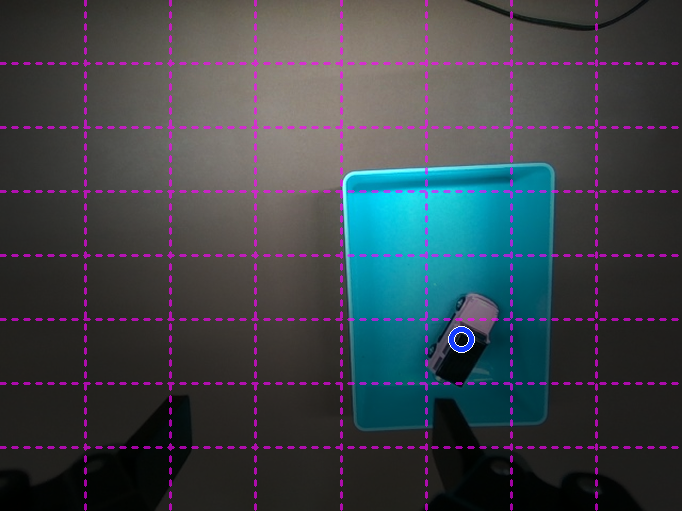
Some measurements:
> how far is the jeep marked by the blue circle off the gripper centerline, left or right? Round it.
0.17 m to the right
